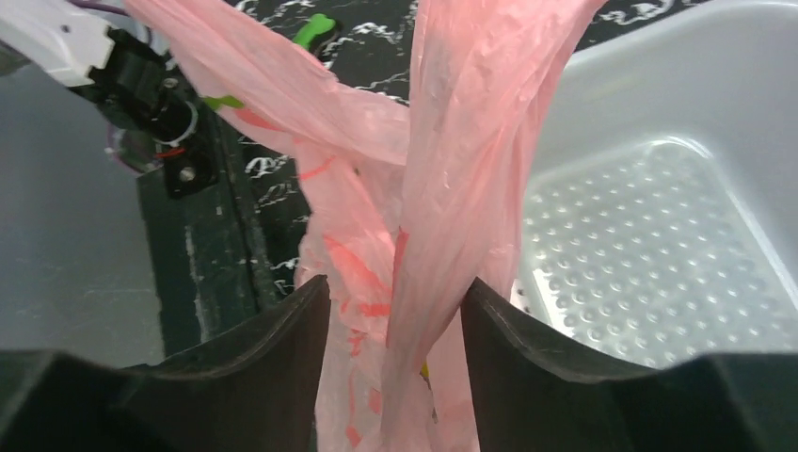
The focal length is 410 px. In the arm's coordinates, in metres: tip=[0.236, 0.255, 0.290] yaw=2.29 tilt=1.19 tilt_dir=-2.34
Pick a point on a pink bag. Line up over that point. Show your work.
Pink bag: at (424, 202)
Spot straight below the gripper: (450, 332)
Gap right in the image ≈ 0.016 m, after correcting for the viewing angle (in raw pixels, the point is left of the landing spot)
Gap up in the image ≈ 0.019 m
Image right, in the arm's axes = (cos(yaw), sin(yaw)) = (cos(2.29), sin(2.29)) = (-0.659, 0.752)
Image up, in the arm's axes = (-sin(yaw), cos(yaw)) = (-0.752, -0.659)
Move = gap right × image right + gap up × image up = 0.016 × (-0.659, 0.752) + 0.019 × (-0.752, -0.659) = (-0.025, 0.000) m
Goal = tip + move = (0.236, 0.255) + (-0.025, 0.000) = (0.211, 0.255) m
Length of the move = √((-0.025)² + 0.000²) = 0.025 m
Lined up before the move (within 0.02 m)? 0.025 ≥ 0.02, so no
